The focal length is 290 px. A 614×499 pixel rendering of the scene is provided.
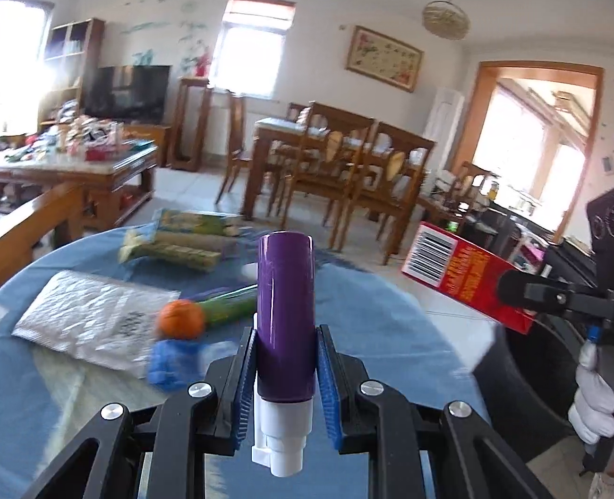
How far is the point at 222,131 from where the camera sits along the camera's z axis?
3.249 metres

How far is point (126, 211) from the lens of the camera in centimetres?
175.1

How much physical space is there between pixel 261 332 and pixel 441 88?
408.4 centimetres

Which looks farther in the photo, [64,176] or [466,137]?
[466,137]

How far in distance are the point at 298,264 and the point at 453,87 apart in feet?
14.500

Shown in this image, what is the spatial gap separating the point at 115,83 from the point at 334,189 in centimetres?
305.9

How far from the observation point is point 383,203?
2132 millimetres

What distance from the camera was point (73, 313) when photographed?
20.9 cm

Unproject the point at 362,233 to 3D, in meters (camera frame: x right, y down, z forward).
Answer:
(0.511, -0.153, 2.683)

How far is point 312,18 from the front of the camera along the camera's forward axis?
9.212ft

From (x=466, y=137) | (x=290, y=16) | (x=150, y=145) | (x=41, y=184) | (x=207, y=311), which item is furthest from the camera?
(x=466, y=137)

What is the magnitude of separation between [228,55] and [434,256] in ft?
12.595

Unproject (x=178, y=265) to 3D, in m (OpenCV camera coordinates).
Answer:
(-0.157, 0.019, 0.335)

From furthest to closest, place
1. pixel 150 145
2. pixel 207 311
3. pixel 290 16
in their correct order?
1. pixel 290 16
2. pixel 150 145
3. pixel 207 311

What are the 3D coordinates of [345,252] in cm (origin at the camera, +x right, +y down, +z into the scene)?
(29.9, 1.9, 223.6)

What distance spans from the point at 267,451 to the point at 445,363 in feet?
0.886

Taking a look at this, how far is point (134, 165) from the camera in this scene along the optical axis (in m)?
1.709

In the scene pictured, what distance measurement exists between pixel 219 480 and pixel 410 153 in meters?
2.023

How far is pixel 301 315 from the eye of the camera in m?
0.109

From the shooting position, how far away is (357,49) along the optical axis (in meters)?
3.035

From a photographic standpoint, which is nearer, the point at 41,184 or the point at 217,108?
the point at 41,184

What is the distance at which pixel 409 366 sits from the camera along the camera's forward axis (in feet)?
0.923

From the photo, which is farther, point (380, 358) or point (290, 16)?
point (290, 16)
